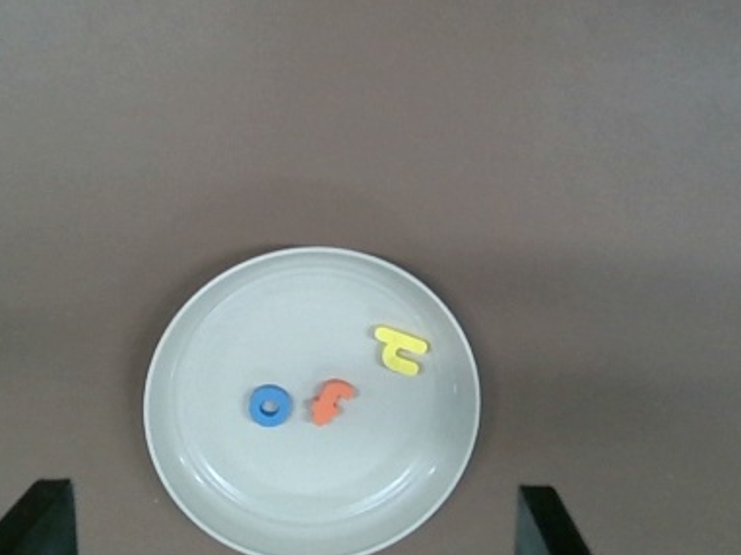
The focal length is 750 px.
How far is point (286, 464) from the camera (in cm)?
46.6
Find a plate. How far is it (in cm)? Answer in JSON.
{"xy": [315, 389], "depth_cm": 46.0}
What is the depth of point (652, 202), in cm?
46.2
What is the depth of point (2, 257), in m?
0.439
